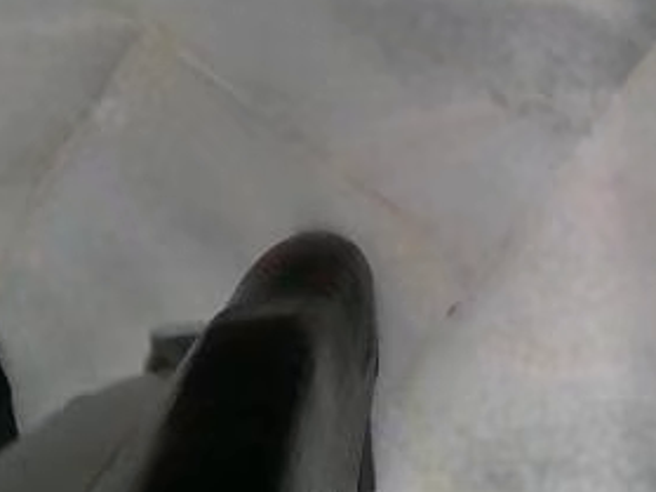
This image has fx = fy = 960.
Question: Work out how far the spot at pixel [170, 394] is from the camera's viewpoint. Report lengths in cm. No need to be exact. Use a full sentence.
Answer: The spot at pixel [170, 394] sits 7 centimetres from the camera.

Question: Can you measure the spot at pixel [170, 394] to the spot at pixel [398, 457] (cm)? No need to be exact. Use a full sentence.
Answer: The spot at pixel [170, 394] and the spot at pixel [398, 457] are 61 centimetres apart.

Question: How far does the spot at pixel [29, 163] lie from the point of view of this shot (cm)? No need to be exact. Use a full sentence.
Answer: The spot at pixel [29, 163] lies at roughly 68 centimetres from the camera.

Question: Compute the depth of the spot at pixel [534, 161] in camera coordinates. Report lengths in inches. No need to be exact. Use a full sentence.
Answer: Relative to the camera, the spot at pixel [534, 161] sits at a depth of 25 inches.

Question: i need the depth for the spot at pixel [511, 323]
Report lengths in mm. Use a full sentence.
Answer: In this image, the depth of the spot at pixel [511, 323] is roughly 639 millimetres.

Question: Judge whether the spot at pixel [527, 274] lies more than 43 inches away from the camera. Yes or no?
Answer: No.

